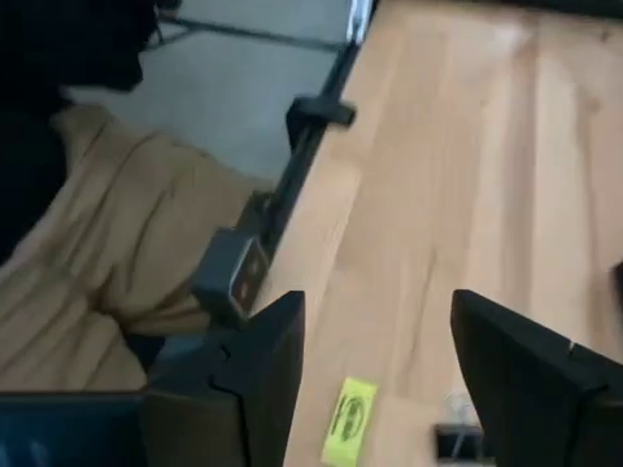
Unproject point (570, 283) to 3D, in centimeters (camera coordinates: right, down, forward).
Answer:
(18.2, 3.5, 28.3)

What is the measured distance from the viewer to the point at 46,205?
1.477 ft

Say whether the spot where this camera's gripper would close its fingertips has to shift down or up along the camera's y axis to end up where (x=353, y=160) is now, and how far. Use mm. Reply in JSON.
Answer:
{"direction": "up", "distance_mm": 81}

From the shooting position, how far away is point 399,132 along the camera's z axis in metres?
0.368

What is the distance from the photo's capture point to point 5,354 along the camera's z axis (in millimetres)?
369

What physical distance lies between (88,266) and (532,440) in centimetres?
45.1

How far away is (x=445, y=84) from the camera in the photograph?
401 millimetres

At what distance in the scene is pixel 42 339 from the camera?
38.7 centimetres

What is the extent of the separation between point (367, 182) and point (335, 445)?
7.65 inches

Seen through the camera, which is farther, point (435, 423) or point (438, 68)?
point (438, 68)

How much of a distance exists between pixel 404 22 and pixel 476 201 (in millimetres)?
249

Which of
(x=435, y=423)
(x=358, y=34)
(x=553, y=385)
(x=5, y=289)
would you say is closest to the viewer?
(x=553, y=385)

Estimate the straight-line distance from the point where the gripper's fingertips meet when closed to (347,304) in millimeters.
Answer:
177

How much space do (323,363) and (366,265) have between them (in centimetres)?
7.6

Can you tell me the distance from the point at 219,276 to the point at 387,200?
149 mm

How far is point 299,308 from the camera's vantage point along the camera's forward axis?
0.313 ft

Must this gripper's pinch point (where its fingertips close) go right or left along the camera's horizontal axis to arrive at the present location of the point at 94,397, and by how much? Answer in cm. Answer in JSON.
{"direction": "left", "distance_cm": 3.6}

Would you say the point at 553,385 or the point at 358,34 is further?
the point at 358,34

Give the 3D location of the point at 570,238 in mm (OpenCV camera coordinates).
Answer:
(195, 3, 303)

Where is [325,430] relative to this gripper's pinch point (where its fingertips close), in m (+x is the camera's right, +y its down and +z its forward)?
(-0.009, 0.094, 0.132)

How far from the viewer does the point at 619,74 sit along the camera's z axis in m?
0.402

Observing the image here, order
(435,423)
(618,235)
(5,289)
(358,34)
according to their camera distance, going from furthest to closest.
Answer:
(358,34) > (5,289) > (618,235) > (435,423)

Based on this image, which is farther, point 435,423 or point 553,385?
point 435,423

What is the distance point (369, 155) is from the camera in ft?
1.164

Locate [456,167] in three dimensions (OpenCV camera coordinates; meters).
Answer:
(0.121, -0.055, 0.343)

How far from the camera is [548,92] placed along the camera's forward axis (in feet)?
1.279

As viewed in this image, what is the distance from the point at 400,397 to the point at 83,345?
12.08 inches
